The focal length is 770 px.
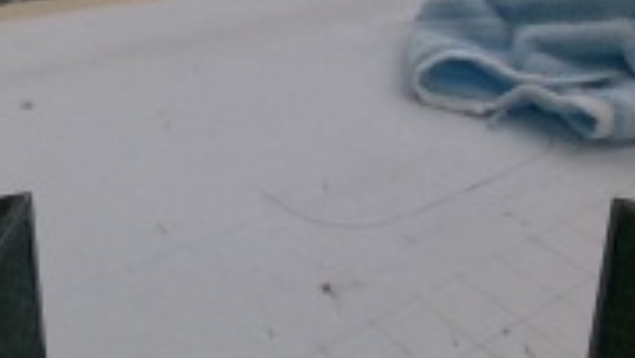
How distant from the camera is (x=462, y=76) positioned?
363 millimetres

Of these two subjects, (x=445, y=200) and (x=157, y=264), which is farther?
(x=445, y=200)

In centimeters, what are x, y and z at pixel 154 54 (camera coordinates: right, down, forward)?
(-7.8, -5.9, 36.5)

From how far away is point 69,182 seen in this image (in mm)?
262

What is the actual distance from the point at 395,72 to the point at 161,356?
0.22 m

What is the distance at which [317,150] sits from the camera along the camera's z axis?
1.001 feet

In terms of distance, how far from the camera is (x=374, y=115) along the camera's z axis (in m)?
0.34

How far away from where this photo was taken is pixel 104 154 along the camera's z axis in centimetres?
28.2

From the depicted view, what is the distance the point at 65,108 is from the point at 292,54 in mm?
123

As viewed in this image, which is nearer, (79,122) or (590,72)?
(79,122)

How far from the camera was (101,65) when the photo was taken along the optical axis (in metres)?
0.35

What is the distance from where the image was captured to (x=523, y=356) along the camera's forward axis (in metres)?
0.22

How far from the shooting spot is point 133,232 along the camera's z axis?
0.24m

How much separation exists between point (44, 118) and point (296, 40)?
152mm

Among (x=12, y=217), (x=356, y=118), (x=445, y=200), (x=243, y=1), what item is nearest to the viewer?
(x=12, y=217)

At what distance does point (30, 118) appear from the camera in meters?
0.30

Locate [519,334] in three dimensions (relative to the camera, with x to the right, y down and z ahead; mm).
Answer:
(58, 45, 227)

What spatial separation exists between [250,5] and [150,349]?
0.28 meters

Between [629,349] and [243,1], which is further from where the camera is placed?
[243,1]

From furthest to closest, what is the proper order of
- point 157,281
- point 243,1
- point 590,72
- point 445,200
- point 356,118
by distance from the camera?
1. point 243,1
2. point 590,72
3. point 356,118
4. point 445,200
5. point 157,281

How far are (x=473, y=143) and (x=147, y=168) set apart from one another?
13.7 centimetres

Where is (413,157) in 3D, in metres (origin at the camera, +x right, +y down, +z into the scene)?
(0.037, -0.008, 0.310)

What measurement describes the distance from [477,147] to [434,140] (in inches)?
0.68
